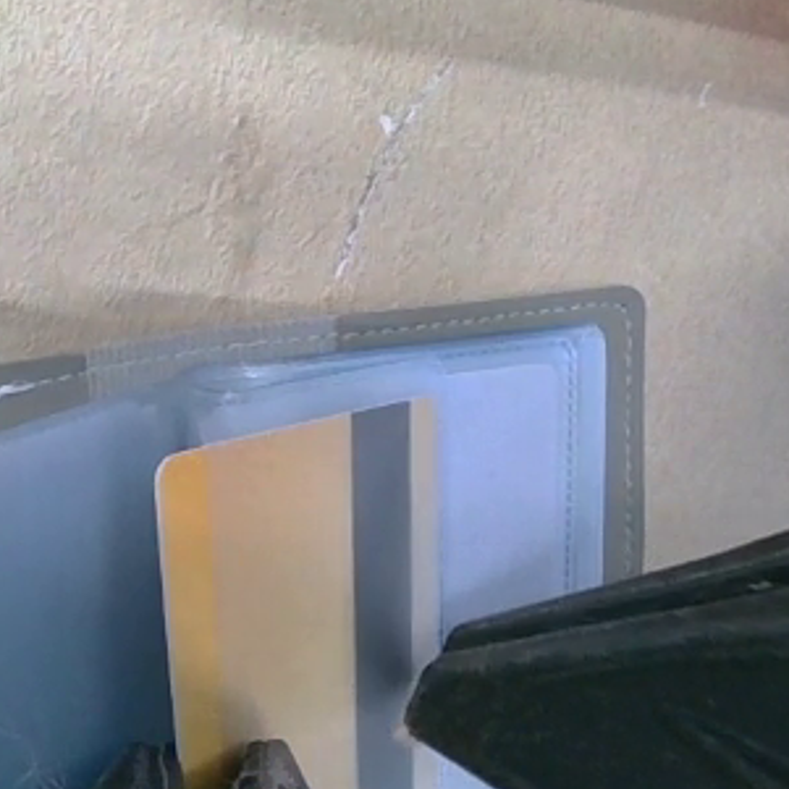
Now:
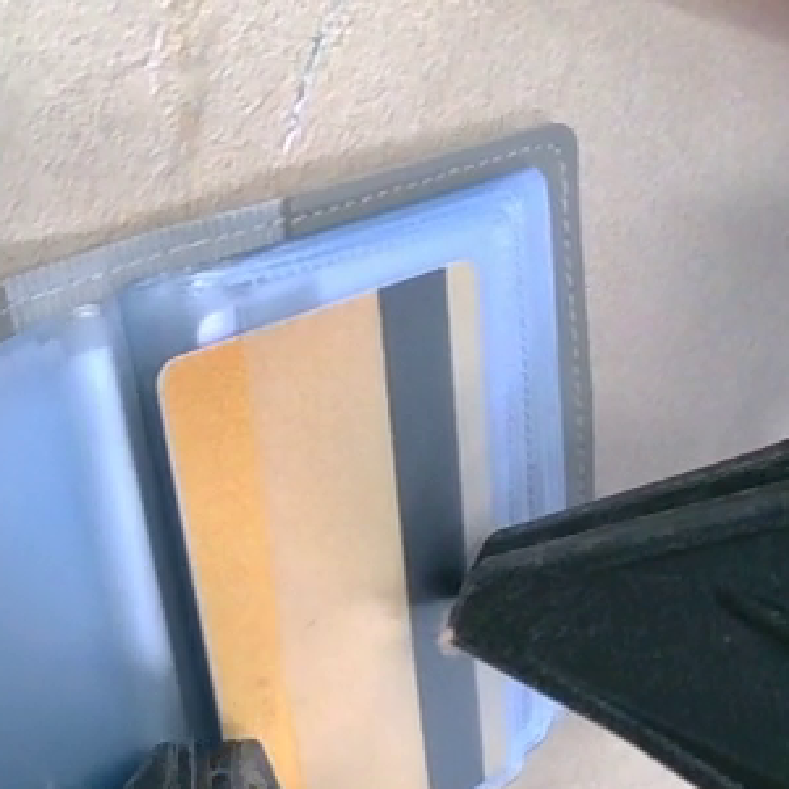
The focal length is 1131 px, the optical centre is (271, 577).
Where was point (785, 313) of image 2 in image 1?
out of view
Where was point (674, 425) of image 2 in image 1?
[771, 517]
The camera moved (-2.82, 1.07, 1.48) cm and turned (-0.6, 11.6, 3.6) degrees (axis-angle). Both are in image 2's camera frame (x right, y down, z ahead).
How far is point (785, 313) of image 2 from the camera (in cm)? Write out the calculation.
In image 1: out of view, so can't triangulate
Estimated depth ≈ 24.0 cm
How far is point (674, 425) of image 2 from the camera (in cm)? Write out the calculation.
In image 1: (771, 517)
Lens distortion: small
Corrected for the turn = (771, 517) rotated by (0.6, -11.6, -3.6) degrees = (512, 487)
Parallax in x = 512 - 674 = -162 px
Pixels from centre = 512 - 271 = 241 px
Depth = (focal length * move right - pixels from centre * move ahead) / parallax = (1131 * (-2.82) - 241 * 1.48) / (-162) = (-3189.42 - 356.68) / (-162) = -3546.1 / (-162) = 21.9 cm
